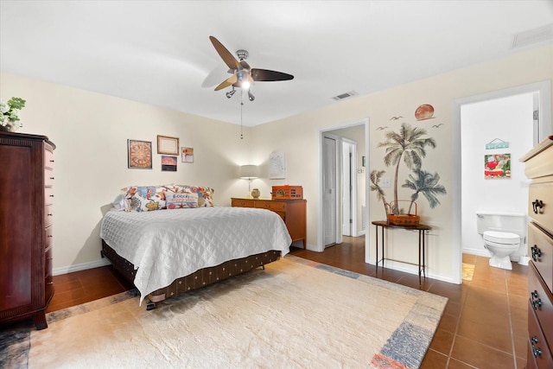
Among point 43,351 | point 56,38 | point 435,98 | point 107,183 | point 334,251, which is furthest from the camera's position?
point 334,251

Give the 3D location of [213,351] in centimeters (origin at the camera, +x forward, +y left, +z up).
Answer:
(158, 41, -110)

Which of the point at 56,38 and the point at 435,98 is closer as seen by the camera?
the point at 56,38

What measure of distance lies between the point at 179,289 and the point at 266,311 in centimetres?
81

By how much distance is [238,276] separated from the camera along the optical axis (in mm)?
2920

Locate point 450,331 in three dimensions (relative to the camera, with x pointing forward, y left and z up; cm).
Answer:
(182, -133, -112)

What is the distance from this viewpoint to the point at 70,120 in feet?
10.4

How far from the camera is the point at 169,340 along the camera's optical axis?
5.53 feet

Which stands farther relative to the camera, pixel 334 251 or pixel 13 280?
pixel 334 251

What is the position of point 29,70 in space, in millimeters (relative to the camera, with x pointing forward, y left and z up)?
(2689, 2774, 1283)

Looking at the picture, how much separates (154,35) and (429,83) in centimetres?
304

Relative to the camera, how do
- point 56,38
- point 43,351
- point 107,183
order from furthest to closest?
1. point 107,183
2. point 56,38
3. point 43,351

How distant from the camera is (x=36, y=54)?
7.79 ft

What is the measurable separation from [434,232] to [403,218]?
16.6 inches

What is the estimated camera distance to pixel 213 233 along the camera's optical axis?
2.36 metres

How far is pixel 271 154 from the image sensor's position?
4852 millimetres

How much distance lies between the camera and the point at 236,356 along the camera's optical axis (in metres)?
1.53

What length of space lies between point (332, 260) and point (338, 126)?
2.08 meters

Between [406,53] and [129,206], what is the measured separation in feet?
12.5

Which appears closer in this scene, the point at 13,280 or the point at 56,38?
the point at 13,280

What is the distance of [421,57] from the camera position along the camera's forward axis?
2.45m

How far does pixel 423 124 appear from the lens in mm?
2949

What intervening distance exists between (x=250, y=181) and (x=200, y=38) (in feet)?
11.3
